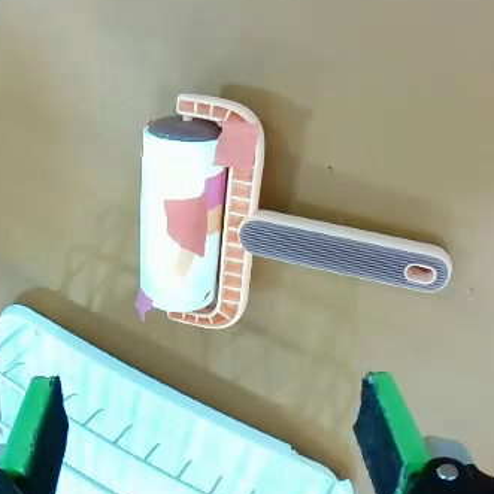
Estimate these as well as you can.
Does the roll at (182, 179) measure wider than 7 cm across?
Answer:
no
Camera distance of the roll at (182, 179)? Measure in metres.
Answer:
Around 0.265 m.
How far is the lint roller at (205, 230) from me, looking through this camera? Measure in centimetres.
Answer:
Depth: 28.4 cm.
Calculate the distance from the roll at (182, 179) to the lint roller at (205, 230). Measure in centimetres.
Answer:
Estimated: 3.3 cm.
